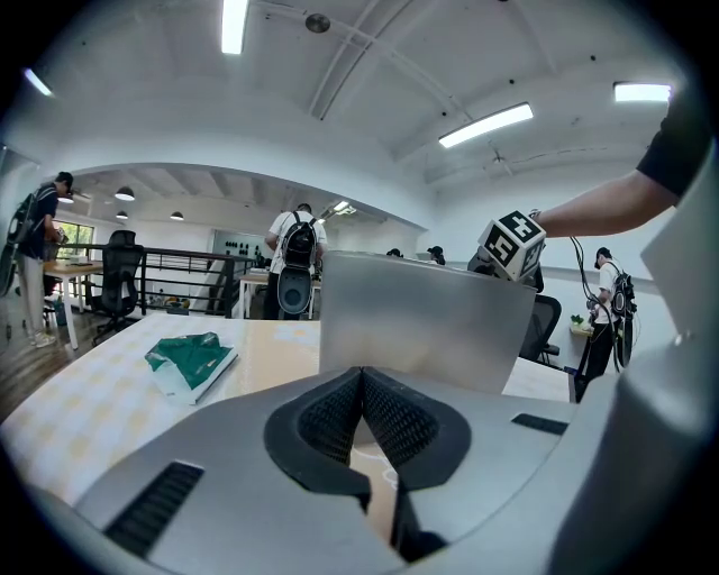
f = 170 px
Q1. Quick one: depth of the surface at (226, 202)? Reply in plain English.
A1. The range from the camera to the surface at (226, 202) is 469.6 cm.

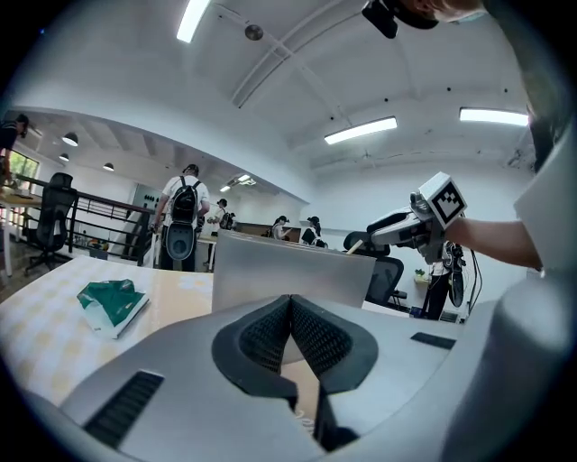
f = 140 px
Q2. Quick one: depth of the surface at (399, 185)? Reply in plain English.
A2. The range from the camera to the surface at (399, 185) is 253.8 cm.

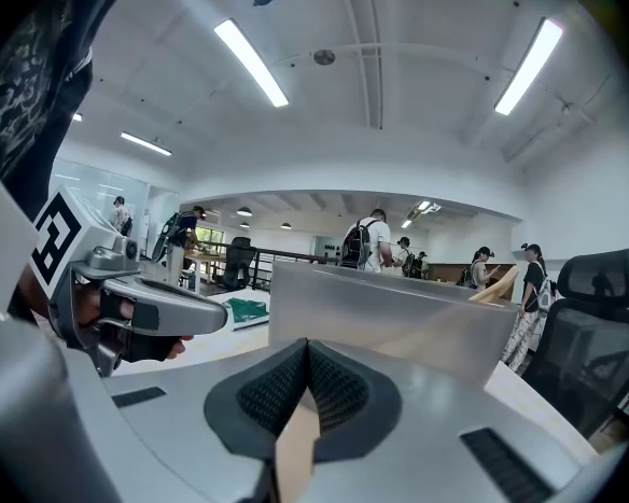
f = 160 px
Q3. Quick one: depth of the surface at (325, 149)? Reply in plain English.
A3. The range from the camera to the surface at (325, 149) is 290.0 cm.

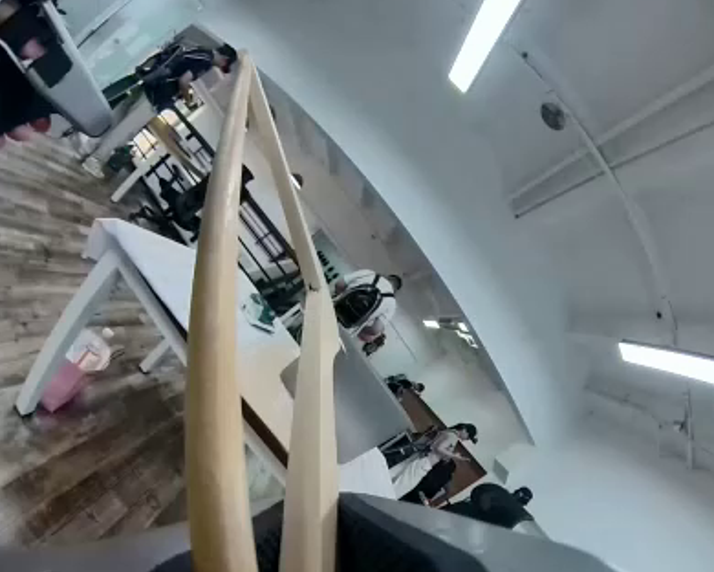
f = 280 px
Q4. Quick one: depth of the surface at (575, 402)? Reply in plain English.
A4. The range from the camera to the surface at (575, 402) is 323.7 cm.

